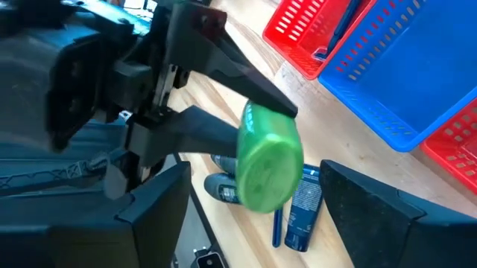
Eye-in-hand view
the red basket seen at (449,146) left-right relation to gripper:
Right.
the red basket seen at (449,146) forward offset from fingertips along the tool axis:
3.3 inches.
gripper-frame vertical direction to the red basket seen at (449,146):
Down.
